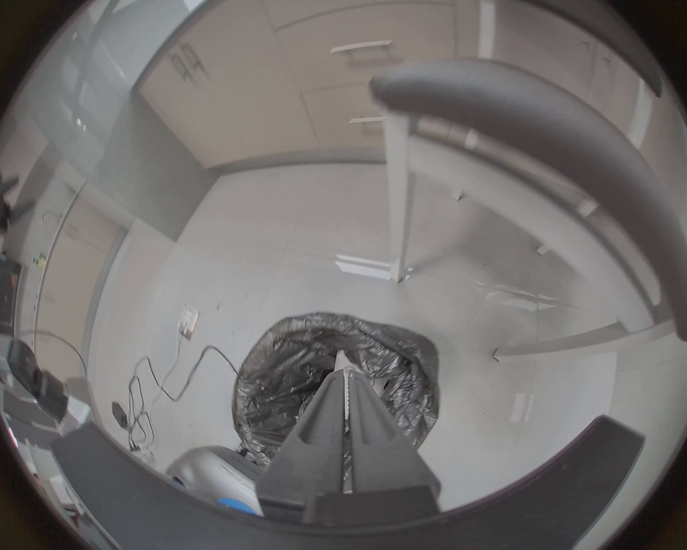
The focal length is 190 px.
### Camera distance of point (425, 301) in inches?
about 17.7 inches

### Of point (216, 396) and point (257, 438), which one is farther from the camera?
point (216, 396)

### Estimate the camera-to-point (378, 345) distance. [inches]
about 7.9 inches

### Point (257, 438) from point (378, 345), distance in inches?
about 8.1 inches

